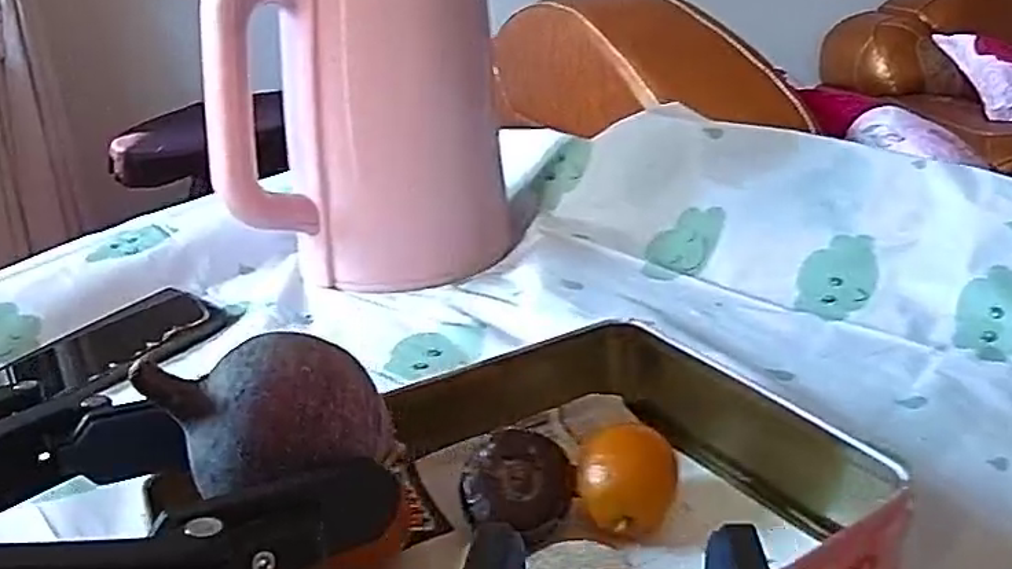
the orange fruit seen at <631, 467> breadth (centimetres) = 3.3
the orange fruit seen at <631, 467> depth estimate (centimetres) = 27.6
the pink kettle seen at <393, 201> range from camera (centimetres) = 46.7
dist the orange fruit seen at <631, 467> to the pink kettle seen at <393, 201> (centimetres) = 26.0
